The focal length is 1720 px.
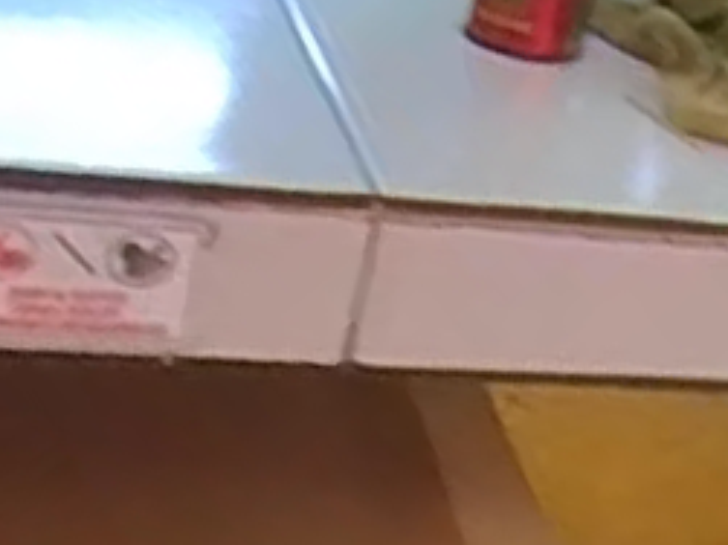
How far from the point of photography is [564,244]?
0.726 m

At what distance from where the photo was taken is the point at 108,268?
69.2 cm

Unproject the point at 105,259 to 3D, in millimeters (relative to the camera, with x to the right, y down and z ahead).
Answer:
(-101, -6, 690)

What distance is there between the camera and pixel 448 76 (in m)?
1.090

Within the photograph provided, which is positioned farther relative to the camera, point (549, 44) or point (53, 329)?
point (549, 44)

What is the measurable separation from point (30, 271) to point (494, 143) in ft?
1.517

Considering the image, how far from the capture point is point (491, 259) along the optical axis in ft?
2.380

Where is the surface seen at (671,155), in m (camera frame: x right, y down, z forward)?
(0.190, -0.072, 1.050)

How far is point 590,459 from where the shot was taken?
3.724ft

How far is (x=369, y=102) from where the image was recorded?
3.603ft

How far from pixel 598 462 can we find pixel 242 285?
0.489 meters

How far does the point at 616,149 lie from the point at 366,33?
17.4 centimetres

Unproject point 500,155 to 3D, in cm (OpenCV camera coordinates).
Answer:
(8.7, -7.5, 109.5)

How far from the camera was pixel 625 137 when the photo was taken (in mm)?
1072

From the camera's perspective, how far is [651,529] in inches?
46.21

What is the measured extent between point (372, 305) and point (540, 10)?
0.241 m

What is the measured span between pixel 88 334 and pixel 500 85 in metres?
0.444

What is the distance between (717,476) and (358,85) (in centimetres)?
35.9

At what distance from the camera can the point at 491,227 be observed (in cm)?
72.1
